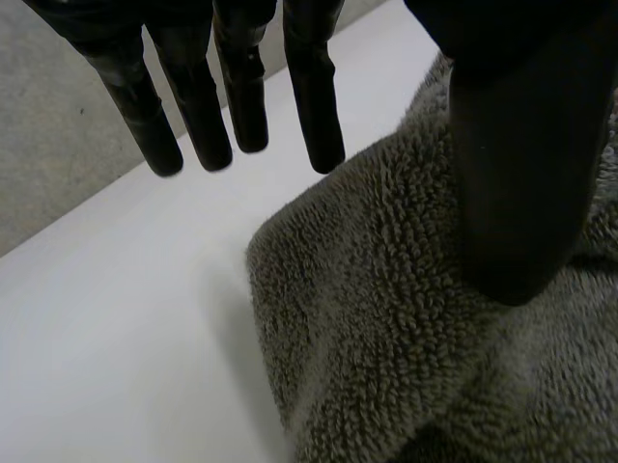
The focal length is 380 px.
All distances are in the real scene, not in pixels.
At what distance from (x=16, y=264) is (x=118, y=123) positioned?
8.93 inches

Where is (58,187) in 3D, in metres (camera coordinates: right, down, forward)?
(-0.353, -0.066, 0.527)

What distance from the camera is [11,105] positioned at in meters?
0.47

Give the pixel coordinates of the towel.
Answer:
[386,319]

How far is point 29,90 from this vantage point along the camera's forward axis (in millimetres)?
475

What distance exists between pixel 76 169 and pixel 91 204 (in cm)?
5.9

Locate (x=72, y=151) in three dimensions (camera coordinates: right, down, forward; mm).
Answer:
(-328, -115, 521)

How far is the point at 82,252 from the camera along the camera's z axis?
396 mm

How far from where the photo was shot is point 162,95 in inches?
21.79

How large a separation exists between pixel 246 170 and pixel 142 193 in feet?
0.54

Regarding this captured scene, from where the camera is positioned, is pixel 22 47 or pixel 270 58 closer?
pixel 22 47

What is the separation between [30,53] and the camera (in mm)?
463

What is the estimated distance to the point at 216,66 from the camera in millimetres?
574

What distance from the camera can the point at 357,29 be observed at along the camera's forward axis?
0.60m

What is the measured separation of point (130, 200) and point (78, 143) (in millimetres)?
152

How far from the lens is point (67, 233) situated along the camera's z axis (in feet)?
1.52
